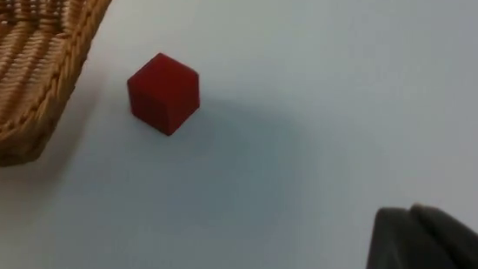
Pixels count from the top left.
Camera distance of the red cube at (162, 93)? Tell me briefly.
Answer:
The depth at the red cube at (162, 93) is 48.7cm.
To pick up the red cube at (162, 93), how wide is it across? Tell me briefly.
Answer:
Width-wise, the red cube at (162, 93) comes in at 6.7cm.
